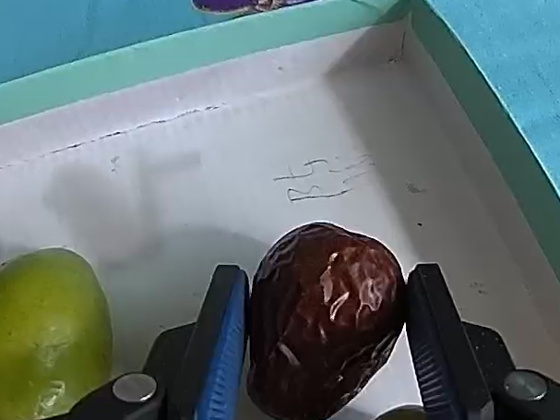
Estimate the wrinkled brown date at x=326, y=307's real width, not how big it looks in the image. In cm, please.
Roughly 3.2 cm.

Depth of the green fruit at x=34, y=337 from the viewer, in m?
Roughly 0.101 m.

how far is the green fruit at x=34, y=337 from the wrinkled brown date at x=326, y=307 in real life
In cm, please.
Roughly 6.1 cm.

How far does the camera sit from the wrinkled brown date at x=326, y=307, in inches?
Roughly 4.3 in.

